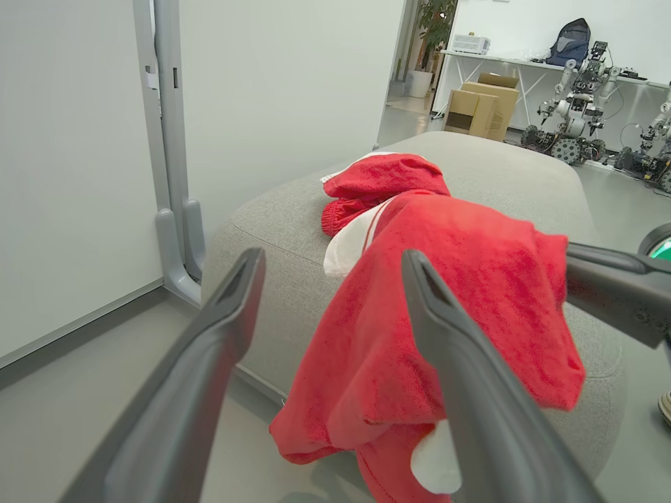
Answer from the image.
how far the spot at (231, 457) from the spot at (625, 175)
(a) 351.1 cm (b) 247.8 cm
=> (a)
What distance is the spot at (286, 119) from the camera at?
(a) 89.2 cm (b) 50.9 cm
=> (a)
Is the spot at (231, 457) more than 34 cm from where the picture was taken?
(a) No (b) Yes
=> (b)
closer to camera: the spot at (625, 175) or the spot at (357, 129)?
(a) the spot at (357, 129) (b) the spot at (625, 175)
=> (a)
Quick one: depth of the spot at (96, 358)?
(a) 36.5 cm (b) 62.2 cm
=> (b)
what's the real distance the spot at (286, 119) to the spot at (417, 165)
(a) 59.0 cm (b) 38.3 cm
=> (a)
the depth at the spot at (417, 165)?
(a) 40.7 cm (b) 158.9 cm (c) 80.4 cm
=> (a)
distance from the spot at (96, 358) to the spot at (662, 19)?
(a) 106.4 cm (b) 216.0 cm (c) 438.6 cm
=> (c)
